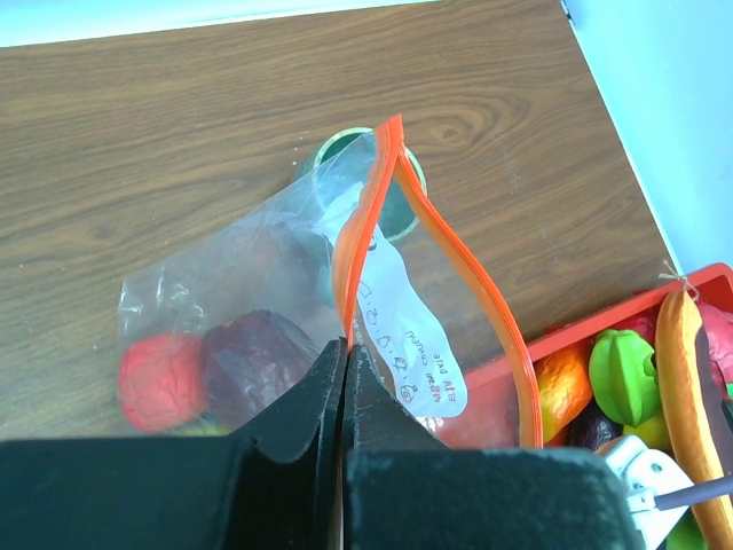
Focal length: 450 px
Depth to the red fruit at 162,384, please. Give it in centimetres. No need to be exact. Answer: The camera sees the red fruit at 162,384 at a depth of 28 cm.
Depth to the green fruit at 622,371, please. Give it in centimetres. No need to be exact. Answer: The camera sees the green fruit at 622,371 at a depth of 38 cm.
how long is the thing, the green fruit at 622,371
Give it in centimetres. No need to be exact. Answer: Measured end to end, the green fruit at 622,371 is approximately 9 cm.
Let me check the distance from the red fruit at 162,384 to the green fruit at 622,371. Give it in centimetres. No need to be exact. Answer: In the real scene, the red fruit at 162,384 and the green fruit at 622,371 are separated by 36 cm, point to point.
